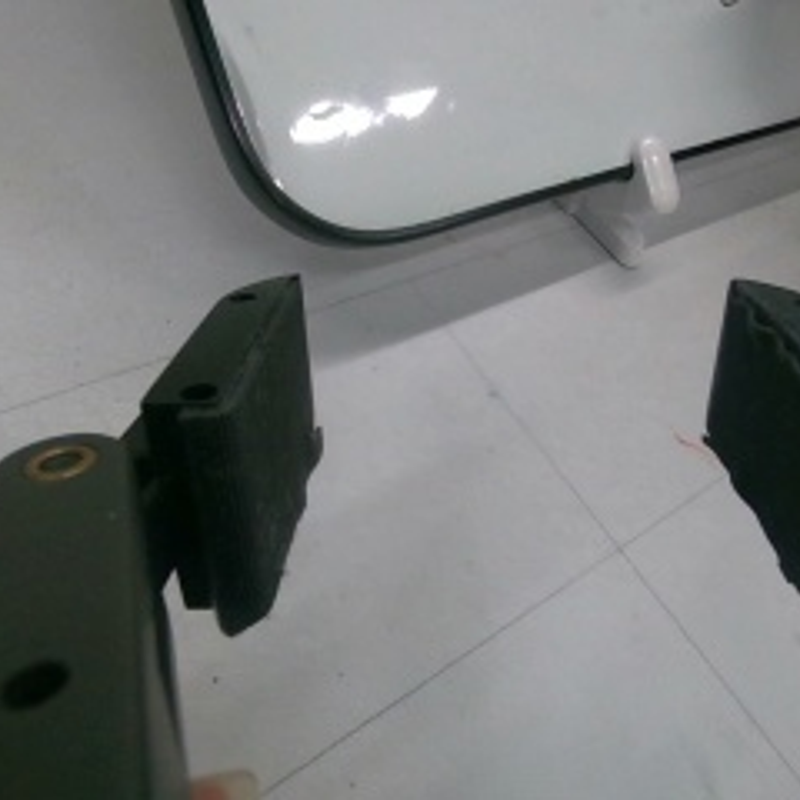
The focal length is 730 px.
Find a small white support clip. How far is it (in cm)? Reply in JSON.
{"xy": [608, 208], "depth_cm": 22.5}
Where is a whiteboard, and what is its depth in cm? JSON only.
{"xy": [418, 111], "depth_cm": 17.0}
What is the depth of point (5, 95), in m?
0.203
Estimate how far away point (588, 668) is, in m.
0.152
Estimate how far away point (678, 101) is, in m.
0.220
